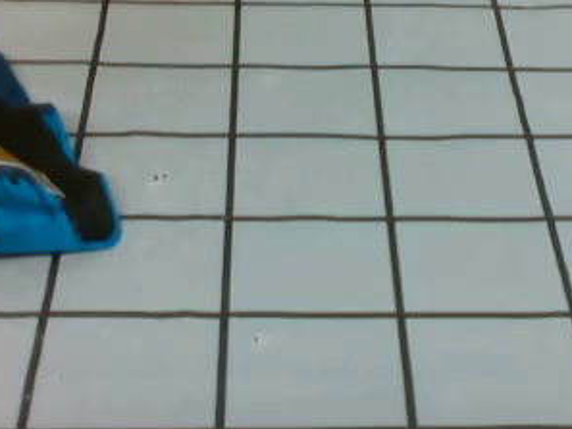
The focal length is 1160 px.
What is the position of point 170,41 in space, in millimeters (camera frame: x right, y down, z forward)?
(-41, -61, 419)

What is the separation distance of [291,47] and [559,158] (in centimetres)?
10.6

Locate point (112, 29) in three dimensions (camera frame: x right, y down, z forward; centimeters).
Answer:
(-6.2, -6.6, 42.4)

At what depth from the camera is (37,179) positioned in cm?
33.5

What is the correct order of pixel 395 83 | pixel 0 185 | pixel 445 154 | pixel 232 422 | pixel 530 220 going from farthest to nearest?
pixel 395 83 > pixel 445 154 > pixel 530 220 > pixel 0 185 > pixel 232 422

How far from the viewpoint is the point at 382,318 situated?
318 millimetres

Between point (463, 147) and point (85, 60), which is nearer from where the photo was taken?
point (463, 147)

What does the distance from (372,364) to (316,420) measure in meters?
0.024

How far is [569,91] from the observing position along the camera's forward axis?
15.73 inches

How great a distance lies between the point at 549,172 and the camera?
0.366 metres

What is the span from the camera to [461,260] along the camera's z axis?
336 millimetres

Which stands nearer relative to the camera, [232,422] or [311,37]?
[232,422]

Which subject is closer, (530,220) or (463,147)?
(530,220)

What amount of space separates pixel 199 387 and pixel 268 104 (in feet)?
0.405

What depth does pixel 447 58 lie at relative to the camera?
0.414m

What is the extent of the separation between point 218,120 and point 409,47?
3.16 inches

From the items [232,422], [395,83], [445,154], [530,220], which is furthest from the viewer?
[395,83]

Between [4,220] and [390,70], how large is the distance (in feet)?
0.496

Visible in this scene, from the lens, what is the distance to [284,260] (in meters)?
0.336

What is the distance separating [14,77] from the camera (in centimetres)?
39.7

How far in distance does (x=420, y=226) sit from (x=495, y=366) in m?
0.058

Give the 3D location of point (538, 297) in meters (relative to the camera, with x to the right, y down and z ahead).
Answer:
(0.071, 0.023, 0.325)

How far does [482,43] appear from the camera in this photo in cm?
42.1
